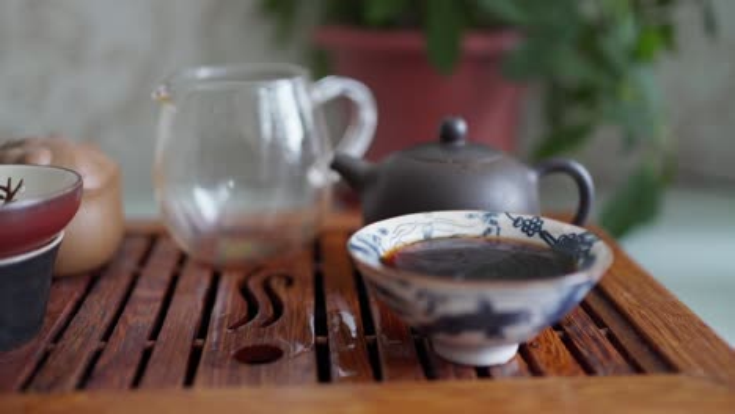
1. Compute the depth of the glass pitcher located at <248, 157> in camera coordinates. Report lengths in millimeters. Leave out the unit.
669
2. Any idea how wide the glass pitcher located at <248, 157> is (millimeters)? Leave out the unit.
116
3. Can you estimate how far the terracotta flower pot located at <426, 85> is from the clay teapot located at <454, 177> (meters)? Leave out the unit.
0.309
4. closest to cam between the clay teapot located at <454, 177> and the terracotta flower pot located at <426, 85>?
clay teapot
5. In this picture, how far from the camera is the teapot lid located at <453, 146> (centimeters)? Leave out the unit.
63.1
